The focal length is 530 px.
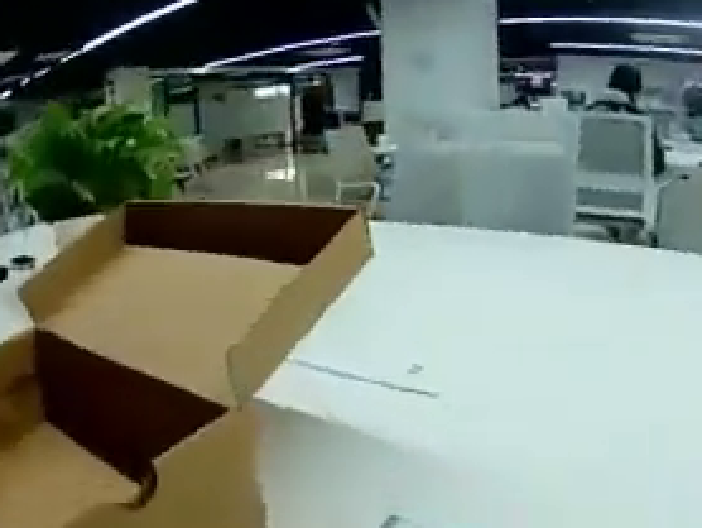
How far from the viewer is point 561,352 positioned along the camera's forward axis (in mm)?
508

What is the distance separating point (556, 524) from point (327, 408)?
0.200 metres

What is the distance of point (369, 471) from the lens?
33.2 centimetres

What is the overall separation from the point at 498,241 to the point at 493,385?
0.550 m

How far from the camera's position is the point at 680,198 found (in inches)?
87.38

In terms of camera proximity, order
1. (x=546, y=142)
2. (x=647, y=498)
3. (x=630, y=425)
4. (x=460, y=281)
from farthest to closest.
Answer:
(x=546, y=142) → (x=460, y=281) → (x=630, y=425) → (x=647, y=498)

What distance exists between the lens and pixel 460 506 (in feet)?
0.977

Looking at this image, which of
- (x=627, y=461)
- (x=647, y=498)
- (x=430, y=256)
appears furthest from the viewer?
(x=430, y=256)

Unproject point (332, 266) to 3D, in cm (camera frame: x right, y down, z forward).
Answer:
(-1.1, 0.1, 31.1)

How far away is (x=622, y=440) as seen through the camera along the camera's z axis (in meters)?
0.354

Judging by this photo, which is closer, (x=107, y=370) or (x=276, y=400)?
(x=107, y=370)

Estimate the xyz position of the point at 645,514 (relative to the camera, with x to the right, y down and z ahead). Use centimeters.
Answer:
(18.6, 15.8, 27.4)

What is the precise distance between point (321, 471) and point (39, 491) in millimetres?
193

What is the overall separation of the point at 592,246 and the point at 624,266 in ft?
0.422

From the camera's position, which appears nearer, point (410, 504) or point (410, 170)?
point (410, 504)

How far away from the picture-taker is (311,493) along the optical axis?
31.0 centimetres

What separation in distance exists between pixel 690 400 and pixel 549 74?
4593 mm

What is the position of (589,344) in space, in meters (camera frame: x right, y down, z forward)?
(0.255, 0.084, 0.524)

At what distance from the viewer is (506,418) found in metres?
0.393

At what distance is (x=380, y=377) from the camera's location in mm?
458

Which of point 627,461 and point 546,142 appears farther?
point 546,142

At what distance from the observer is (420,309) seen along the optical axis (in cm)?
61.3

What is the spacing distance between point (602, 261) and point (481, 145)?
0.465 meters
